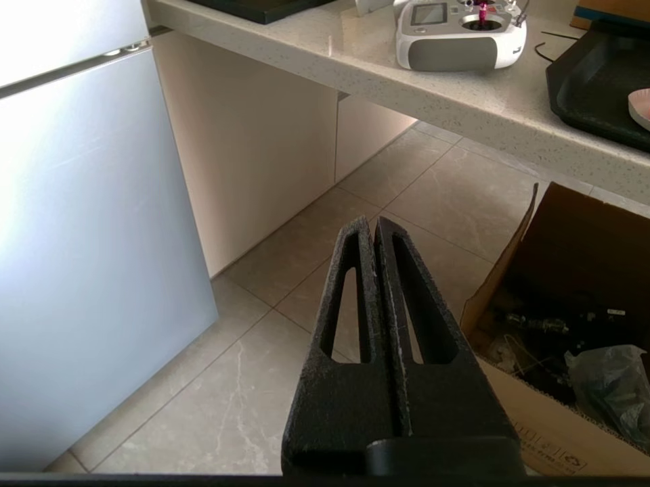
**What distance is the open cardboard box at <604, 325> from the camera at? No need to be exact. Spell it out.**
one thousand one hundred five millimetres

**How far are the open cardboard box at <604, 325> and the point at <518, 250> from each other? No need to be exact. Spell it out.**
two hundred eighty-five millimetres

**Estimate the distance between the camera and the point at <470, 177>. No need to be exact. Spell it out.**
one thousand seven hundred fifty-six millimetres

